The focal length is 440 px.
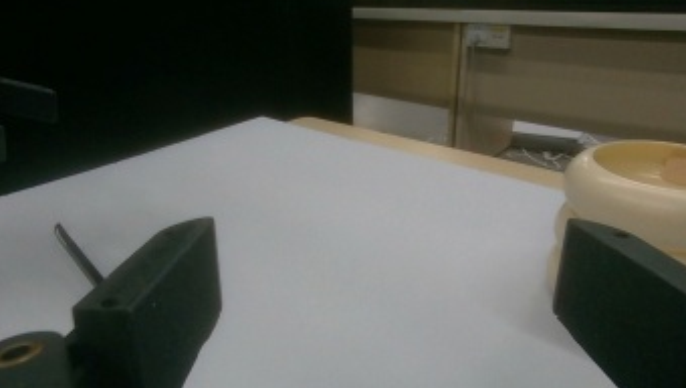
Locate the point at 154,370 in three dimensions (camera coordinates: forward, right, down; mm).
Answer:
(69, -30, 28)

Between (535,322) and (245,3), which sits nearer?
(535,322)

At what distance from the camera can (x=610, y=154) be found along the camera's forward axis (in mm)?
285

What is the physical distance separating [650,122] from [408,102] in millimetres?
894

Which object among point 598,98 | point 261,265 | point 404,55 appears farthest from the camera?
point 404,55

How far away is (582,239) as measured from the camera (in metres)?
0.091

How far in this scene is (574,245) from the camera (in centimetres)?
9.4

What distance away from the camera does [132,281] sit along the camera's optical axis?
7.1cm

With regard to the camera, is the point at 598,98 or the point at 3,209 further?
the point at 598,98

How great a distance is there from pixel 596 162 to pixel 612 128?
4.424 ft

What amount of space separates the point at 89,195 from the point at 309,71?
2.710 ft

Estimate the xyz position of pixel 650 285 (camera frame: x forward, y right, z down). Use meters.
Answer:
(0.075, 0.053, 0.016)

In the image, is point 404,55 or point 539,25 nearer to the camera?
point 539,25

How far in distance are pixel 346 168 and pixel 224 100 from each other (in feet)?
1.829

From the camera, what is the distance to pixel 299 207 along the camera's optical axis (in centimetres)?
44.2

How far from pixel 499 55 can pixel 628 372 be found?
1635 millimetres

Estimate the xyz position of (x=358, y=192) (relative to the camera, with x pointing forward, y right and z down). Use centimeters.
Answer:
(46.6, 1.6, -0.1)

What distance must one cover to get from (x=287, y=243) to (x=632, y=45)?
4.433 ft

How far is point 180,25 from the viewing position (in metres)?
0.856

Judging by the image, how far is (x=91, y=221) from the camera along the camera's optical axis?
0.439m

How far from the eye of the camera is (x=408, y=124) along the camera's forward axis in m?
1.988

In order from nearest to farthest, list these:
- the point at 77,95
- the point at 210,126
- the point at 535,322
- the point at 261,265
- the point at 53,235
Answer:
the point at 535,322
the point at 261,265
the point at 53,235
the point at 77,95
the point at 210,126

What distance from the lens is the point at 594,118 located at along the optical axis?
141.2cm
